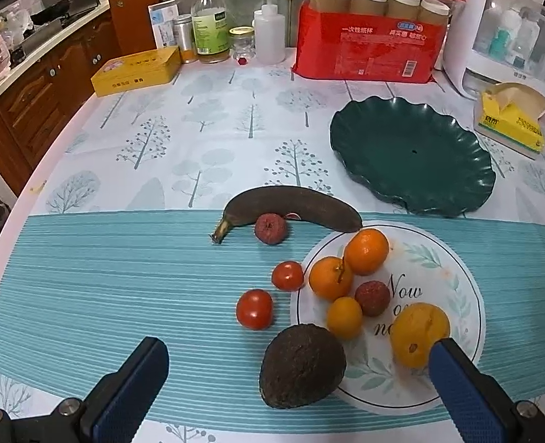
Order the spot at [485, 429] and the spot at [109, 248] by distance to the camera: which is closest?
spot at [485, 429]
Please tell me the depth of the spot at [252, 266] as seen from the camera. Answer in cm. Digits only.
30.5
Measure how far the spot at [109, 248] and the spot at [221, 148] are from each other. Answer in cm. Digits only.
19.7
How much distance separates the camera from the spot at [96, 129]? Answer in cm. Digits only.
48.2
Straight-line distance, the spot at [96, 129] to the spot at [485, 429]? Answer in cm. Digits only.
60.9
